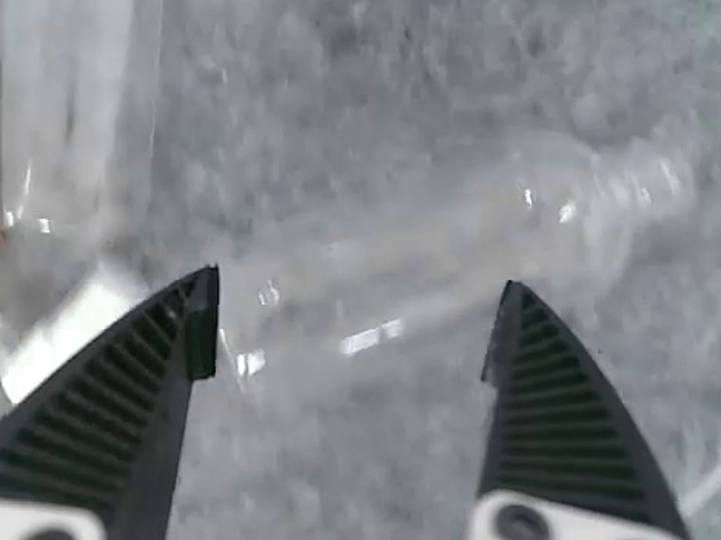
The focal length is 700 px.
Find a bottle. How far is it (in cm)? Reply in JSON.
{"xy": [70, 108], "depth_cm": 20.1}
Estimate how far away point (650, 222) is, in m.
0.18
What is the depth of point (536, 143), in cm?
18.3
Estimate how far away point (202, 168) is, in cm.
19.7
